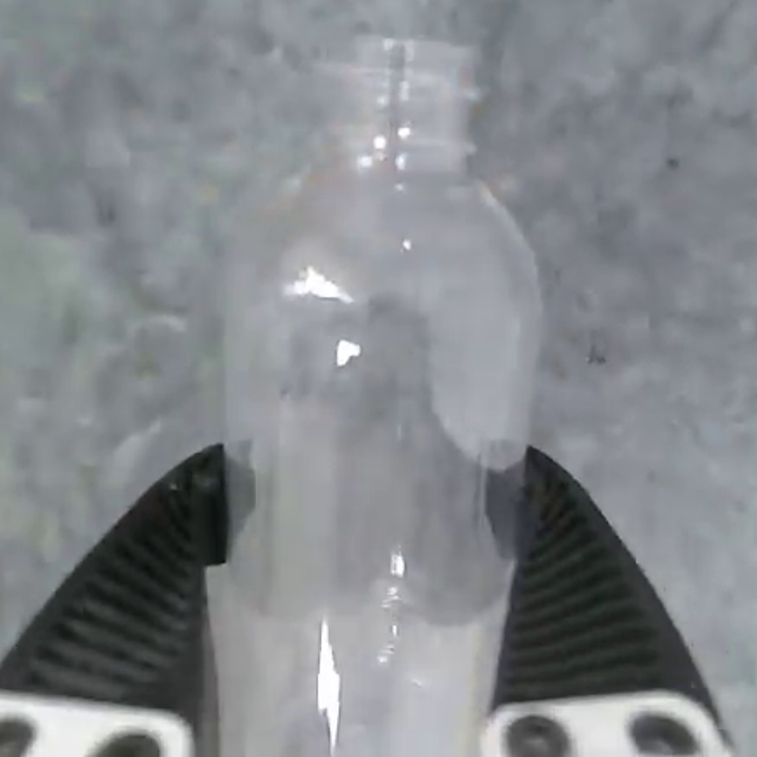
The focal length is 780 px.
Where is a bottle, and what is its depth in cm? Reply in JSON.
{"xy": [384, 299], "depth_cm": 13.8}
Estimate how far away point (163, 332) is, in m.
0.147
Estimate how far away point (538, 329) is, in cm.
15.6
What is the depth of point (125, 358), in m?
0.147
